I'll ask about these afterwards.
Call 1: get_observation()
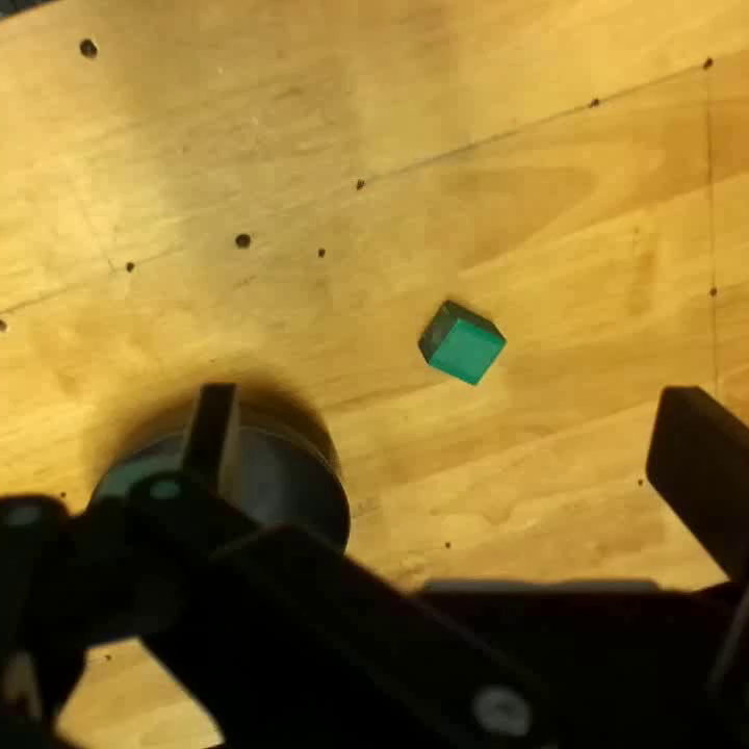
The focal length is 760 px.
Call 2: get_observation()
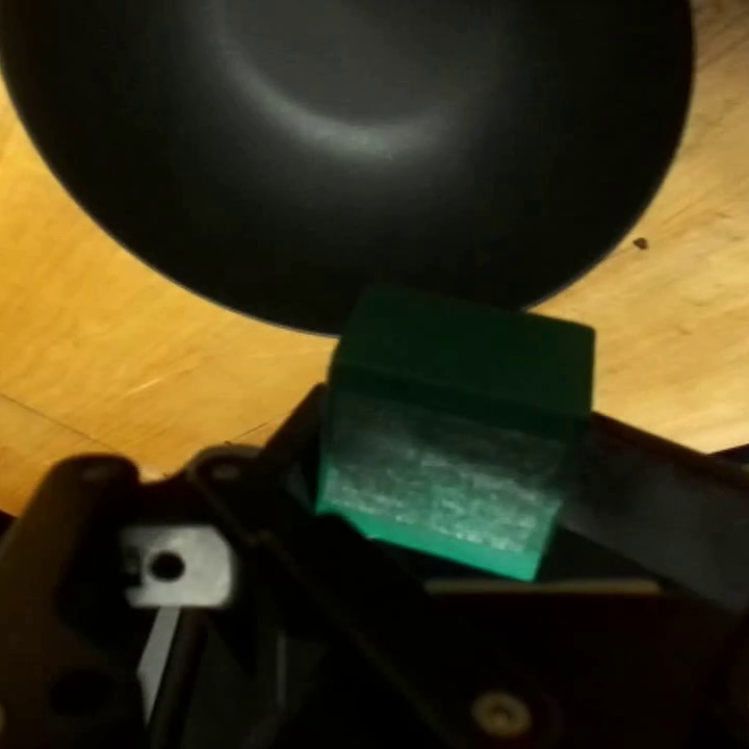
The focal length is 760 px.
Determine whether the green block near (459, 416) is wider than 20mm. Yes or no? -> Yes.
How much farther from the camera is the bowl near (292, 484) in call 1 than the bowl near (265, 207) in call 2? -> 220mm.
